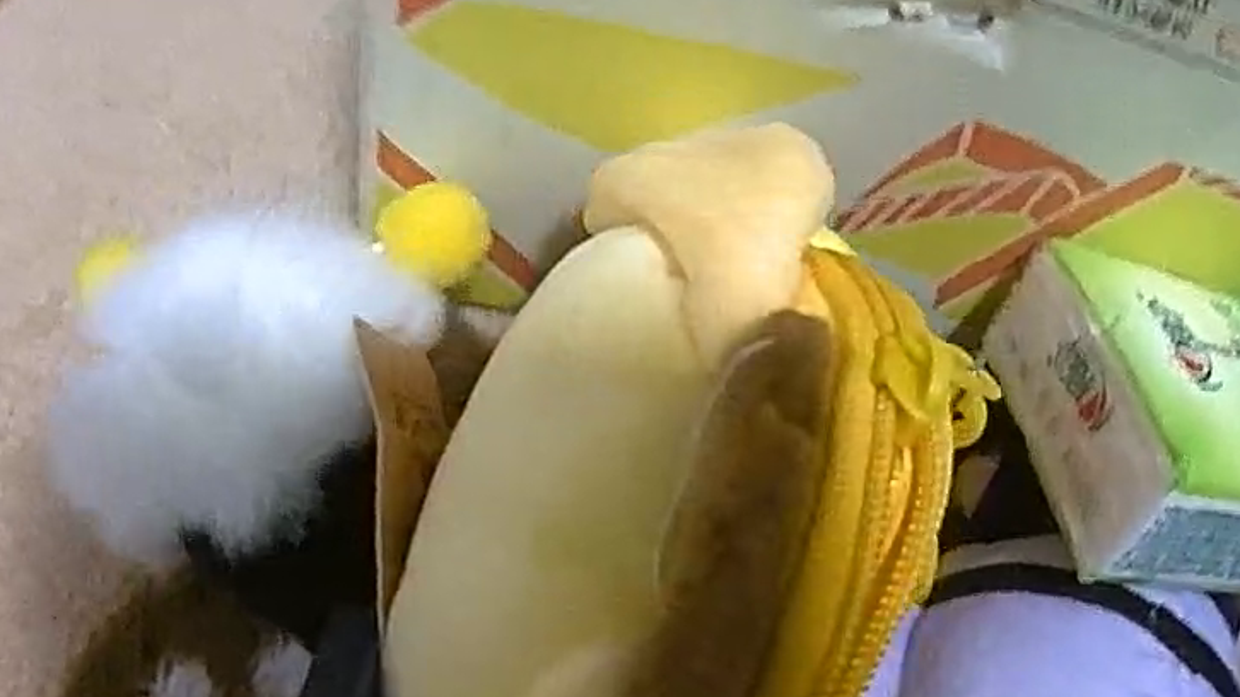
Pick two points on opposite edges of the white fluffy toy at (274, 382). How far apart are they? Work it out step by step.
True span: about 4.3 cm
Edge pixels: (250, 210), (295, 532)
Apparent span = sqrt((295 - 250)^2 + (532 - 210)^2) = 325 px
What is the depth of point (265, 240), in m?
0.13
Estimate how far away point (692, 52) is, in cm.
13.1
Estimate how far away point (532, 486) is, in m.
0.10
